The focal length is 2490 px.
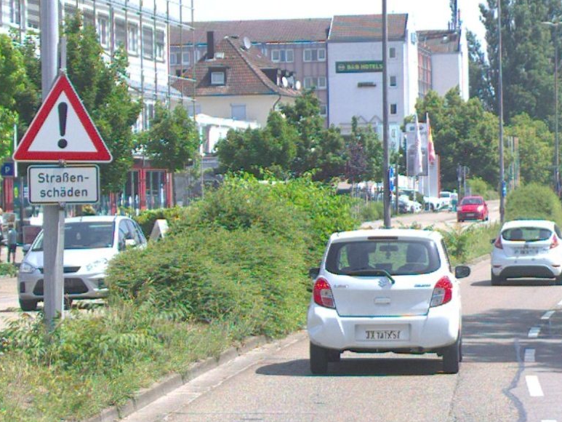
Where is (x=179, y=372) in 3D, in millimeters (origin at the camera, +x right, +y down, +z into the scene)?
(-952, 1495, 23274)

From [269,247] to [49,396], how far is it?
15.0 metres

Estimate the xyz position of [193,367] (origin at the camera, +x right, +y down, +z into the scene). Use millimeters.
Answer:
(-851, 1516, 24384)

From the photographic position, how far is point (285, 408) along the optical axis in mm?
21554

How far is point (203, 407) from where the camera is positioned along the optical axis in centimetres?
2169

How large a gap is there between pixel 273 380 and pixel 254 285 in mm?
6297

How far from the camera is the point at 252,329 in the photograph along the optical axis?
3047 centimetres

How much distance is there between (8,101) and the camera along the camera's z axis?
64070mm

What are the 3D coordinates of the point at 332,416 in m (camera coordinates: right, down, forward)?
(0.43, 1.69, 20.59)

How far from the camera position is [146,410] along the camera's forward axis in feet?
67.0

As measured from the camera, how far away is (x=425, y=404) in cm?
2188

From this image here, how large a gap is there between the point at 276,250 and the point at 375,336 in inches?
332

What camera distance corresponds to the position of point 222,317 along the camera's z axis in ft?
102

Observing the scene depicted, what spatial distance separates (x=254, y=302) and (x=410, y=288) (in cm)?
596

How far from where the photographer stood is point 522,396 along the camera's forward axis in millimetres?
22882

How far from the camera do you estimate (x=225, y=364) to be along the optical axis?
1040 inches
